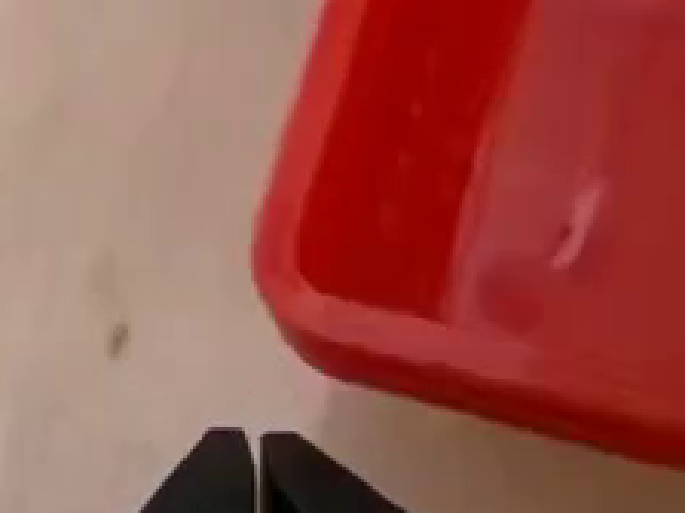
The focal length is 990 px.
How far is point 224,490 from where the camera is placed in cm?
8.8

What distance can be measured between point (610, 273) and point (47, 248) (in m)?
0.093

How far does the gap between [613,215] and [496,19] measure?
0.035 metres

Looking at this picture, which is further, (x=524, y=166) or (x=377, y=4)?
(x=524, y=166)

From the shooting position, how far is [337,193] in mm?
113

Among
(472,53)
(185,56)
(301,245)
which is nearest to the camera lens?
(301,245)

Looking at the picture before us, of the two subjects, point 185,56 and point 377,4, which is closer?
point 377,4

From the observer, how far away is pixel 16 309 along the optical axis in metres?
0.169

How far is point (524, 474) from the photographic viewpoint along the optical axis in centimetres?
15.5

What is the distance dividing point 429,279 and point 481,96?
0.103 ft

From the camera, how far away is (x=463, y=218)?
160 millimetres

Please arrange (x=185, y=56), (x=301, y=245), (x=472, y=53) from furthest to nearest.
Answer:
1. (x=185, y=56)
2. (x=472, y=53)
3. (x=301, y=245)

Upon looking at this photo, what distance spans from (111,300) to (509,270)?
6.6cm

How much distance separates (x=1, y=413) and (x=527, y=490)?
87mm

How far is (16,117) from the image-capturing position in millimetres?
181

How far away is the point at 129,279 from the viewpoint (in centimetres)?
16.9

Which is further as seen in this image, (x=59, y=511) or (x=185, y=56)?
(x=185, y=56)

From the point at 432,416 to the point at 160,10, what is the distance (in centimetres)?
9.0

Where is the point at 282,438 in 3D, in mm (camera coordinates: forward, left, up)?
(105, 7, -19)

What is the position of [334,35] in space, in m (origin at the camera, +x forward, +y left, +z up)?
(0.112, 0.001, 0.024)

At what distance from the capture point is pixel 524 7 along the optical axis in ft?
0.556

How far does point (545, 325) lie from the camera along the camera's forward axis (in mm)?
156

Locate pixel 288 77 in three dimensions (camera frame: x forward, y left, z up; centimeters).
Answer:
(17.9, 1.0, 3.2)
